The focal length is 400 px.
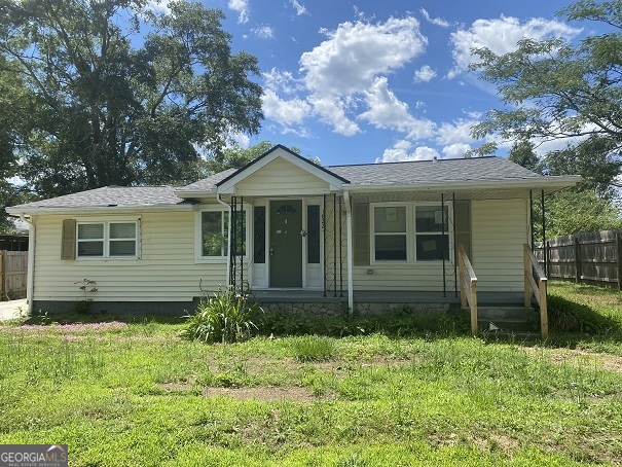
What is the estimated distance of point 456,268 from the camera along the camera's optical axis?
906 centimetres

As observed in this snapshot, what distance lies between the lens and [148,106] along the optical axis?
981 inches

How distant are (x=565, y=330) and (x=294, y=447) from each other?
20.1 feet

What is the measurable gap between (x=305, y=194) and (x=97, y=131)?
1751cm

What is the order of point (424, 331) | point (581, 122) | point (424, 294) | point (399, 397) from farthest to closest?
point (581, 122), point (424, 294), point (424, 331), point (399, 397)

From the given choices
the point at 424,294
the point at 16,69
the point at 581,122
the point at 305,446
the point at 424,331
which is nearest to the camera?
the point at 305,446

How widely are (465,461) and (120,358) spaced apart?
4.74 meters

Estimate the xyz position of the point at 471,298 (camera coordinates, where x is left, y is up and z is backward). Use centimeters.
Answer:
(-273, -111, -686)

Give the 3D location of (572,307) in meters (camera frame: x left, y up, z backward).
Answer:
(-4.75, -1.34, -7.33)

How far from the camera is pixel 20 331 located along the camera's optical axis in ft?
27.1

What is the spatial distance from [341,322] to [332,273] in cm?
215

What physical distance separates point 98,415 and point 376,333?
4504 mm

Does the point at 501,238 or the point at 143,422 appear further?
the point at 501,238

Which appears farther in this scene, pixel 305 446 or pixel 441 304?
pixel 441 304

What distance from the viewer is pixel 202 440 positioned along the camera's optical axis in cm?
319

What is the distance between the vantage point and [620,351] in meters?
5.87

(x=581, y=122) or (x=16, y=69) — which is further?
(x=16, y=69)

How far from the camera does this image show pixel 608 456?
292 centimetres

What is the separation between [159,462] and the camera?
2.86m

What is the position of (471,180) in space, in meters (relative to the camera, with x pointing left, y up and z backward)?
(-3.00, 0.99, -7.54)

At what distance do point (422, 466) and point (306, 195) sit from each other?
6859 mm

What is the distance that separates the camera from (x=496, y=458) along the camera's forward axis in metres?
2.88

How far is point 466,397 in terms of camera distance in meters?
3.92
